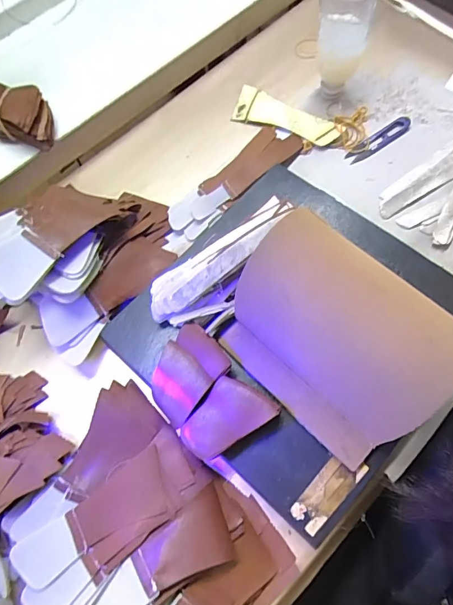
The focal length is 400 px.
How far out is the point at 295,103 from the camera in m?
0.576

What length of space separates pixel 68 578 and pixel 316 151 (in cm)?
53.6

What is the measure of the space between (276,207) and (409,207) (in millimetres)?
166

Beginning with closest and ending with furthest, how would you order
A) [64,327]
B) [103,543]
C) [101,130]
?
[103,543]
[64,327]
[101,130]

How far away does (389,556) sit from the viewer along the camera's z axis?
0.406m

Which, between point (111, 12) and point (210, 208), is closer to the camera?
point (210, 208)

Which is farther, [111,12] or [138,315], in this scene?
[111,12]

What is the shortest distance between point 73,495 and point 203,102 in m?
0.521

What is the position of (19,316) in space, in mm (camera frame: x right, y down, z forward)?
(-239, 17, 484)

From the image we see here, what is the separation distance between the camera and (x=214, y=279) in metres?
0.413

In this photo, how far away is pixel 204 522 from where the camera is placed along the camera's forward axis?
0.351 metres

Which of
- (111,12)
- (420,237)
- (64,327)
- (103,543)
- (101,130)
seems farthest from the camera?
(111,12)

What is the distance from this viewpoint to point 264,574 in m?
0.355

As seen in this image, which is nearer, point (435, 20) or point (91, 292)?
point (91, 292)

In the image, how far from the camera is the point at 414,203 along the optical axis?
1.616 feet

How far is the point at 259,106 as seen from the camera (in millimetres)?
569

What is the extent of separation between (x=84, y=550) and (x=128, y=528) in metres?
0.040

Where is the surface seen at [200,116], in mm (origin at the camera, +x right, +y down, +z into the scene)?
(-34, -256, 580)

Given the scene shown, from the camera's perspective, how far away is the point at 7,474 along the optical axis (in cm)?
37.2

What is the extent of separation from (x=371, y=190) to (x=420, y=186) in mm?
61

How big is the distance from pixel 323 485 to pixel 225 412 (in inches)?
4.51

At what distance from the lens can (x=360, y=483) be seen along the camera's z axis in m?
0.367

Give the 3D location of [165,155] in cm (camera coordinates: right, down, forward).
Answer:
(-8.0, -19.3, 55.2)
